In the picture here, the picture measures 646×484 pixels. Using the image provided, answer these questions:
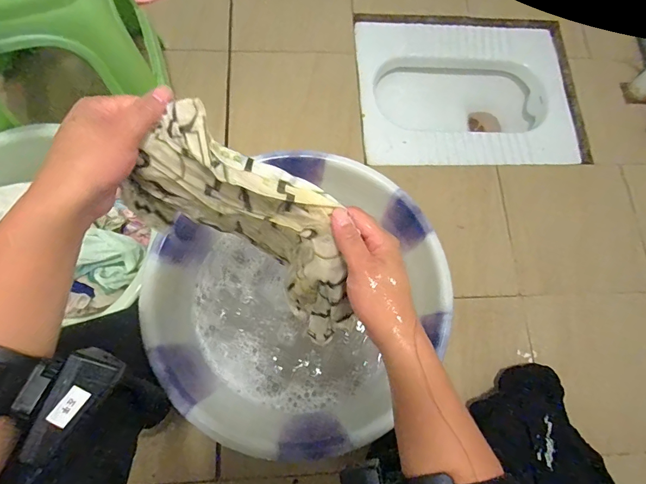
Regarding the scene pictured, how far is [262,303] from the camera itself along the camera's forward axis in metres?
0.69

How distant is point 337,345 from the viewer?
0.68m

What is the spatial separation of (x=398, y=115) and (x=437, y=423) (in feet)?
3.10

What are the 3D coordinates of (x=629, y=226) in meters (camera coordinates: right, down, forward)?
(0.633, -0.032, 0.798)

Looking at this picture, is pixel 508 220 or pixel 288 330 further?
pixel 508 220

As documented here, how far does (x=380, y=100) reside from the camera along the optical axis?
1.02 meters

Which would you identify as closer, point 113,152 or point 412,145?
point 113,152

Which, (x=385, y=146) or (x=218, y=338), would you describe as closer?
(x=218, y=338)

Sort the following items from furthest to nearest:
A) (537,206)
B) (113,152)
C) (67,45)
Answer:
1. (537,206)
2. (67,45)
3. (113,152)

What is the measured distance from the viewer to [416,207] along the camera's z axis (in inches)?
24.86

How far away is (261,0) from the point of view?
0.92m

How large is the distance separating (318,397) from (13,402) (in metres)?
0.50

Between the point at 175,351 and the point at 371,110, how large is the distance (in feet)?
2.12

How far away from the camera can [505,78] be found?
3.199ft

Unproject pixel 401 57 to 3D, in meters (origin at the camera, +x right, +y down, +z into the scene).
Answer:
(0.191, -0.449, 0.942)

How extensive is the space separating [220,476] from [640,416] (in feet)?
2.47

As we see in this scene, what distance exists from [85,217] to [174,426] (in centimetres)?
51.9

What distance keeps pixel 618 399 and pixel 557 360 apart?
4.55 inches

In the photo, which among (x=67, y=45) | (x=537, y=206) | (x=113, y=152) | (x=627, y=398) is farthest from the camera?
(x=537, y=206)

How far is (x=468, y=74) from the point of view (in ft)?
3.25

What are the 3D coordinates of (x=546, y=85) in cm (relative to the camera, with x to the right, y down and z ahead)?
(52.8, -37.0, 91.3)

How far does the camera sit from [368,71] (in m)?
0.92

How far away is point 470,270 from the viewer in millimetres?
766
